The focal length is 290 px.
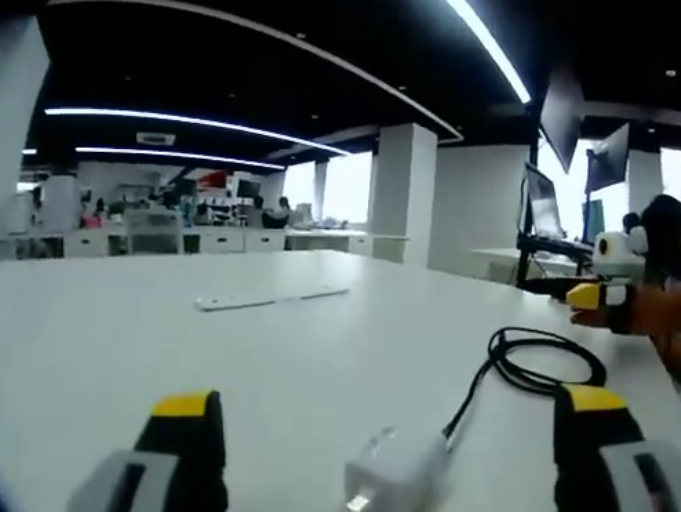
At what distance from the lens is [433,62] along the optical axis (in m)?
2.622

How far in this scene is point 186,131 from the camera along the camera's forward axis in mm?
4863

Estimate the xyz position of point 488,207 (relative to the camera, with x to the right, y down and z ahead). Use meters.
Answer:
(2.476, -0.832, 4.398)

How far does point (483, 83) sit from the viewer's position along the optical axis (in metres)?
2.835

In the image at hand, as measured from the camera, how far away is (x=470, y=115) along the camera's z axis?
3.807m

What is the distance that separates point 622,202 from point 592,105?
1.652 meters

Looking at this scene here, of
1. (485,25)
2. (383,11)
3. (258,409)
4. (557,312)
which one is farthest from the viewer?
(383,11)

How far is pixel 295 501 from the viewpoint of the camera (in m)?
0.110

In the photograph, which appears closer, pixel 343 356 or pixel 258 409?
pixel 258 409

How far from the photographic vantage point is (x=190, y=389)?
20.0 cm

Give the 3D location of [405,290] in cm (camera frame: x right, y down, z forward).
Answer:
(14.2, 7.6, 62.1)

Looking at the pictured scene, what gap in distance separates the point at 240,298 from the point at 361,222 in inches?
203.04

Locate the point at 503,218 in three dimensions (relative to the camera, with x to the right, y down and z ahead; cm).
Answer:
(266.3, -62.9, 420.9)

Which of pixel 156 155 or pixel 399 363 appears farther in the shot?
pixel 156 155

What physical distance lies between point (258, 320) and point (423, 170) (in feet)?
14.945

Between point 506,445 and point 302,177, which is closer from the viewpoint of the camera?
point 506,445

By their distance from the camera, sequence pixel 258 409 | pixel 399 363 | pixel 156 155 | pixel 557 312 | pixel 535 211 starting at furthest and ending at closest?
pixel 156 155 > pixel 535 211 > pixel 557 312 > pixel 399 363 > pixel 258 409

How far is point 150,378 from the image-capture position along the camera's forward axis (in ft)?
0.658

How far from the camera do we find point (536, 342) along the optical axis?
0.309 metres

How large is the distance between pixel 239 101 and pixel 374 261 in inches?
157.84

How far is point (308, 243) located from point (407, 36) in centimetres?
248.9

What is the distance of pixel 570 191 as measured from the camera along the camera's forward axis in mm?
3092
